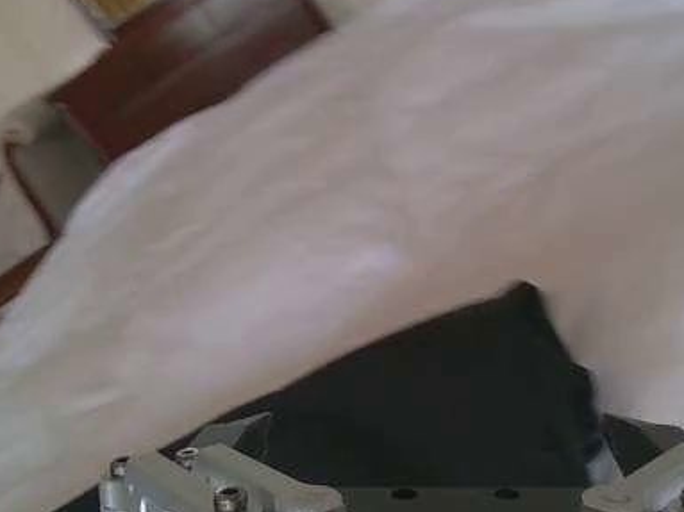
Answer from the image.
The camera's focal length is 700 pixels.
further back: the black T-shirt at (449,371) or pixel (168,154) ... pixel (168,154)
pixel (6,366) depth (inches) ... 31.8
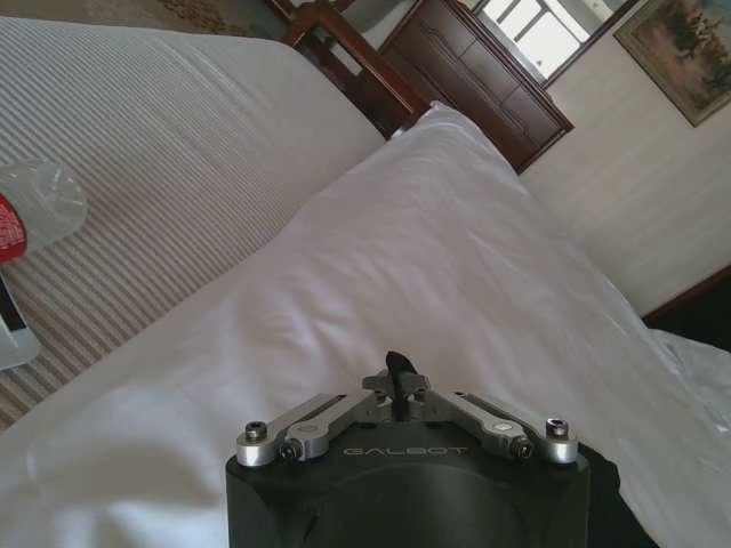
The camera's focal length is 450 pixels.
further back: pixel (635,333) or the shirt at (612,498) ... pixel (635,333)
pixel (517,185) depth (inches) ... 47.9
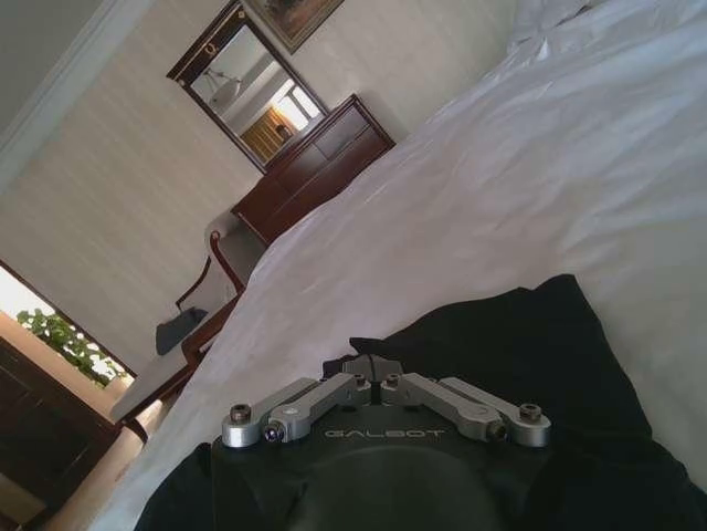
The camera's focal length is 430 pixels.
further back: the black sleeve at (519,343) or pixel (132,114) ... pixel (132,114)
pixel (415,257) depth (inches) ... 19.1
